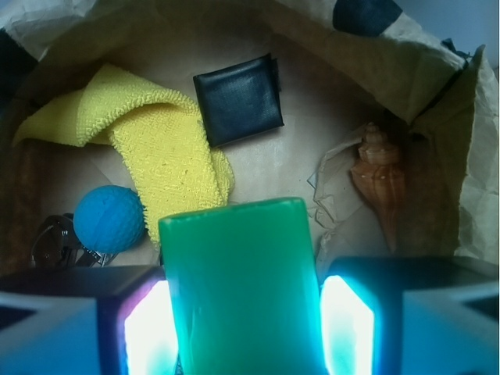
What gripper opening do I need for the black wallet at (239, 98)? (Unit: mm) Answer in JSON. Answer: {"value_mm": 48}
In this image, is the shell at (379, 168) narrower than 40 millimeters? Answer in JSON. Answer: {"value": true}
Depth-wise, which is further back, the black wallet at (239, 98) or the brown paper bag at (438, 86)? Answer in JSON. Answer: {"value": "black wallet"}
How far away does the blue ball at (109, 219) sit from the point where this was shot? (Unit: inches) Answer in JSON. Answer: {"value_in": 5.3}
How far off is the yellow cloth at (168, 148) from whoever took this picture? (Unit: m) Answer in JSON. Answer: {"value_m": 0.147}
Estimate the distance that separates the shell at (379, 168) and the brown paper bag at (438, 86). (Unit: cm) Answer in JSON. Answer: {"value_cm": 7.5}
